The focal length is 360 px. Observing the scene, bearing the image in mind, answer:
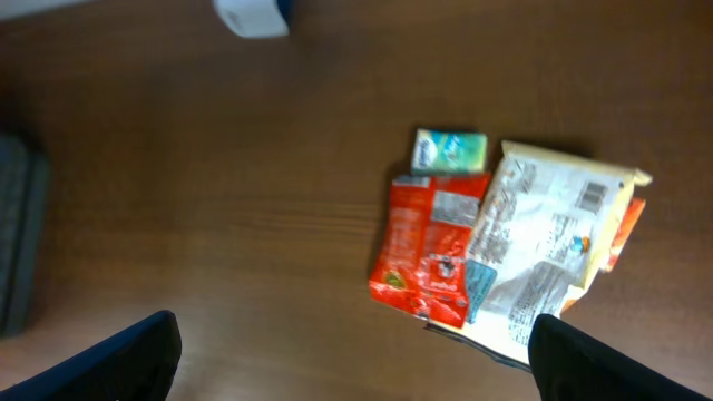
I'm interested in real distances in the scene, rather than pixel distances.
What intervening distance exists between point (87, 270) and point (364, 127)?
499 mm

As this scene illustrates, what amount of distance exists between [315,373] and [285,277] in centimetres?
12.1

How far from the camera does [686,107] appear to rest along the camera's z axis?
0.356 meters

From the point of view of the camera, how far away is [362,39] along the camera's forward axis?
47.8 cm

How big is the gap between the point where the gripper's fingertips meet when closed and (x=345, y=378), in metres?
0.373

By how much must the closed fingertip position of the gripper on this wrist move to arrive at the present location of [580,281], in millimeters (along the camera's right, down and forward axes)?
(195, 35, 212)

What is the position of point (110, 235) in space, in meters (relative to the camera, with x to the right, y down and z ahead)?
(-0.385, 0.058, 0.569)

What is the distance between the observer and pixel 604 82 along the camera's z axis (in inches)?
15.04

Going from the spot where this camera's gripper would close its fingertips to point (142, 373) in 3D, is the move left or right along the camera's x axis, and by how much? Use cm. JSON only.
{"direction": "left", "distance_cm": 4.7}

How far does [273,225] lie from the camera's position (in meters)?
0.480

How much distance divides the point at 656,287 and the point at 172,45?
2.358ft

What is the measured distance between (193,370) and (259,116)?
0.361 m

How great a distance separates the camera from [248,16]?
0.488 metres

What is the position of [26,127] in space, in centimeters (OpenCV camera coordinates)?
(-61.5, -13.5, 67.4)

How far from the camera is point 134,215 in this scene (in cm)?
56.0

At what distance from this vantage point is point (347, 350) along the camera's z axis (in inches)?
16.82

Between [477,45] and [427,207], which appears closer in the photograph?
[427,207]

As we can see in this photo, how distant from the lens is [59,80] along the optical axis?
2.176 feet

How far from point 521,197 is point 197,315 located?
43.8 centimetres

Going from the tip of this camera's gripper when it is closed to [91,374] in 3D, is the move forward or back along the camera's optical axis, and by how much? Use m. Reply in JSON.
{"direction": "back", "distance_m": 0.030}

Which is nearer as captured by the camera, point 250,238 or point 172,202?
point 250,238

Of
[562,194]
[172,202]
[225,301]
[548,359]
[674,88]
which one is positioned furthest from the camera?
[172,202]

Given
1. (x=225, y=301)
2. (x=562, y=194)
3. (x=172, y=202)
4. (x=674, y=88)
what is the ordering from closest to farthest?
(x=562, y=194) < (x=674, y=88) < (x=225, y=301) < (x=172, y=202)

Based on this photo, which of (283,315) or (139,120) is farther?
(139,120)

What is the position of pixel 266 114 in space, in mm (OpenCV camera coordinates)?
(-122, -120, 508)

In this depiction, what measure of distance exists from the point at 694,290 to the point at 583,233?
0.424 ft

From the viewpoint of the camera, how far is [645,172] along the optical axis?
1.178 ft
